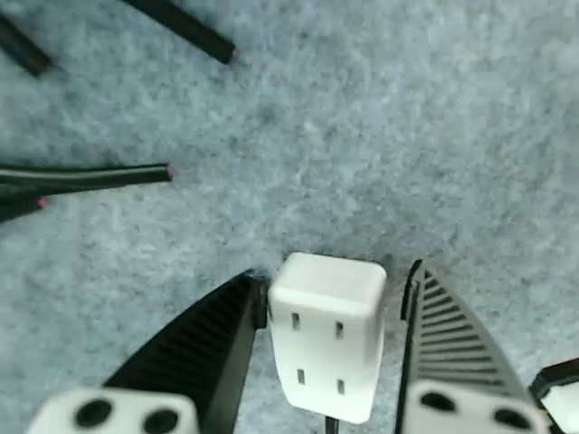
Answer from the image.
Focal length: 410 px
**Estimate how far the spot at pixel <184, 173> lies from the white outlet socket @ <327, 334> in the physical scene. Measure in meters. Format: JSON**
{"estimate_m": 0.059}

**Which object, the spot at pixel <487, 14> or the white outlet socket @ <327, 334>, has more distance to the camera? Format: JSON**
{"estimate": "white outlet socket @ <327, 334>"}

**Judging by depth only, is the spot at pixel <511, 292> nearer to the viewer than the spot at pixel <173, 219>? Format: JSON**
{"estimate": false}

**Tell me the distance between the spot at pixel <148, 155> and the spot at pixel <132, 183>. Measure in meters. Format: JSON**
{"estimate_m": 0.009}

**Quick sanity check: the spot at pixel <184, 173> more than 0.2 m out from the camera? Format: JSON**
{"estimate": false}

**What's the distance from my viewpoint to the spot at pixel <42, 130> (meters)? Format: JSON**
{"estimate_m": 0.097}

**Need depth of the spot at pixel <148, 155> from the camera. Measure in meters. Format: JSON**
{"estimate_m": 0.103}

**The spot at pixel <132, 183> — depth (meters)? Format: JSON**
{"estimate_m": 0.100}

